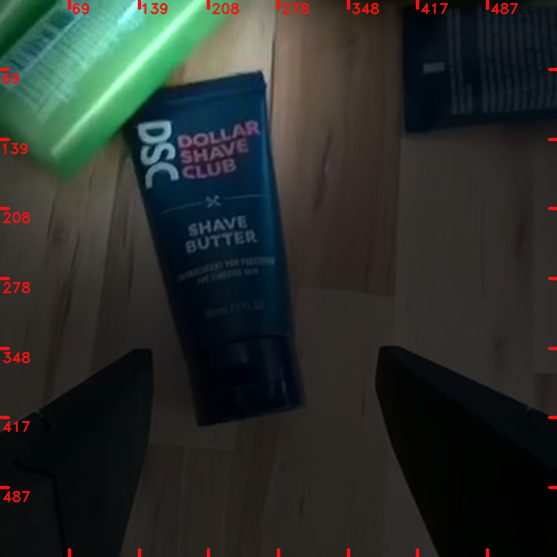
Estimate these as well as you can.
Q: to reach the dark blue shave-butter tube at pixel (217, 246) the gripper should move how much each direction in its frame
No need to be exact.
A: left by 1 inch, up by 1 inch, forward by 1 inch
